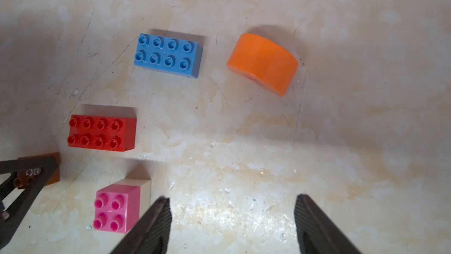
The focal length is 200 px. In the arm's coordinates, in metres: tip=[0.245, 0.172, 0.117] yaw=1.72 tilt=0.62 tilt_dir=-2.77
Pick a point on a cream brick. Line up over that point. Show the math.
Cream brick: pixel (145, 195)
Going straight down, the gripper lands at: (248, 169)
Error right in the picture ~ -0.104 m
Error up in the picture ~ -0.026 m
Picture right, in the arm's axes = (cos(yaw), sin(yaw)) = (cos(1.72), sin(1.72)) = (-0.149, 0.989)
Picture up, in the arm's axes = (-sin(yaw), cos(yaw)) = (-0.989, -0.149)
Move = error right * picture right + error up * picture up = -0.104 * (-0.149, 0.989) + (-0.026) * (-0.989, -0.149) = (0.041, -0.099) m
New position = tip + move = (0.245, 0.172) + (0.041, -0.099) = (0.286, 0.073) m
Distance to move = sqrt(0.041**2 + (-0.099)**2) = 0.107 m
Lined up to begin with (within 0.02 m)? 0.107 >= 0.02, so no
